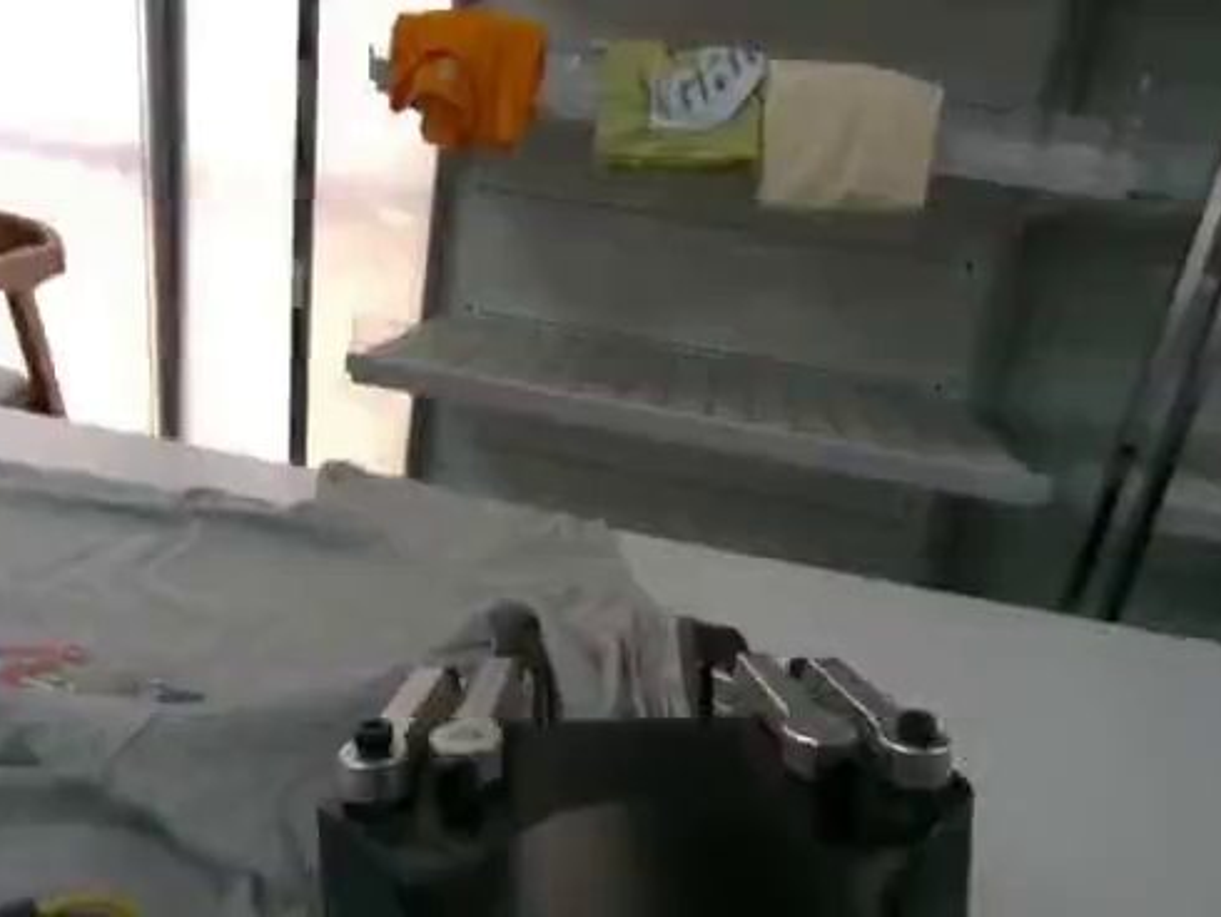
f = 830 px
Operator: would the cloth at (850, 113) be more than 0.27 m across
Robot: no
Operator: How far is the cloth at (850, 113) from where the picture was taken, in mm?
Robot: Its depth is about 912 mm.
